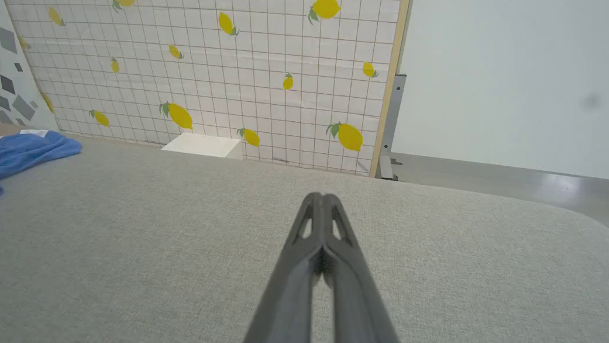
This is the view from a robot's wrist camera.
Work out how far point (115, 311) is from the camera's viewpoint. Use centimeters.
23.4 cm
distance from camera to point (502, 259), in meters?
0.298 m
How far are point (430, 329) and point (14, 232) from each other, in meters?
0.422 m
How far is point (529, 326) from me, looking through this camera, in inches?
9.2 in
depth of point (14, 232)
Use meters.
0.303 m
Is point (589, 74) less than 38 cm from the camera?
no
